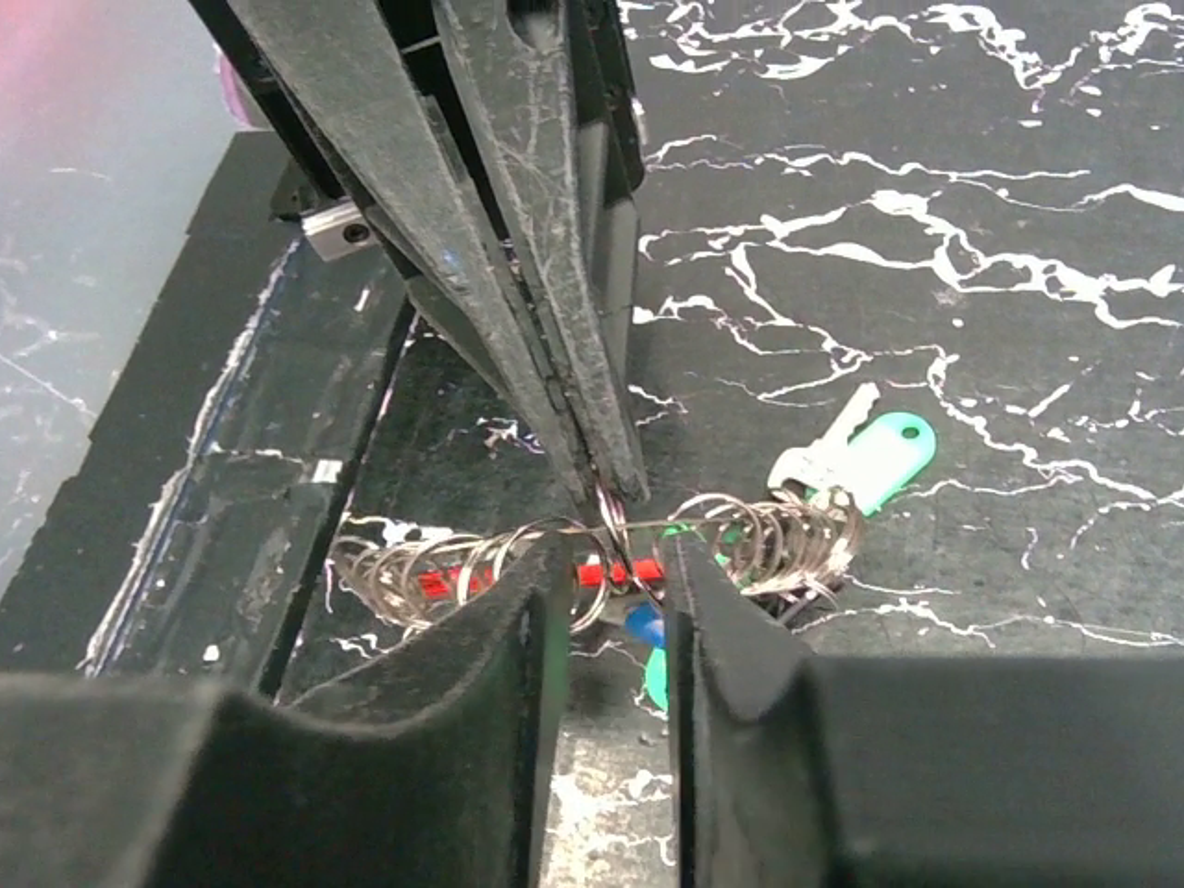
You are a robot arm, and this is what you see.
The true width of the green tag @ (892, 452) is 22 mm.
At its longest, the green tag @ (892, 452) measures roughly 35 mm.
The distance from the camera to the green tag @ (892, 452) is 262 mm.
